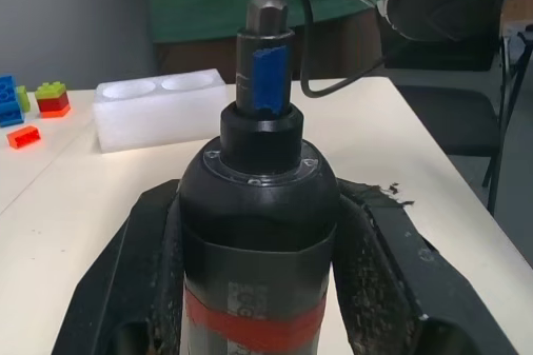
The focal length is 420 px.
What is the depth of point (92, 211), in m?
0.355
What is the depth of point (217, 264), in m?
0.077
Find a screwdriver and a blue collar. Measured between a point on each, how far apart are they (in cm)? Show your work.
Screwdriver: at (256, 247), depth ≈ 7.2 cm
Blue collar: at (270, 77), depth ≈ 7.0 cm
Offset in the image plane ≈ 2.9 cm
Depth offset = 7.2 − 7.0 = 0.2 cm
Distance = √(offset in the image plane² + depth offset²) = √(2.9² + 0.2²) = 2.9 cm
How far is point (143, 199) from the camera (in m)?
0.084
